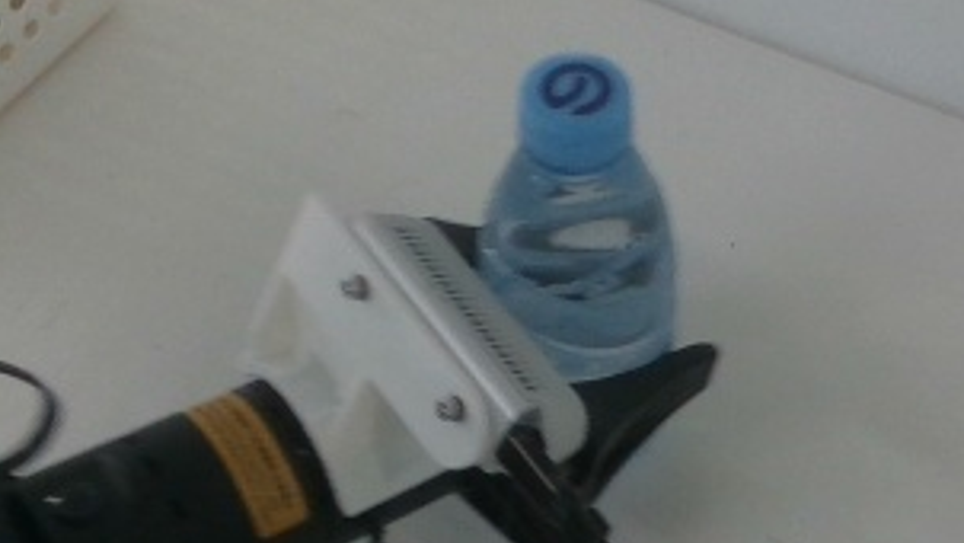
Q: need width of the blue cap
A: Approximately 2.8 cm.
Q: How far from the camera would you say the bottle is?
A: Approximately 38.9 cm.
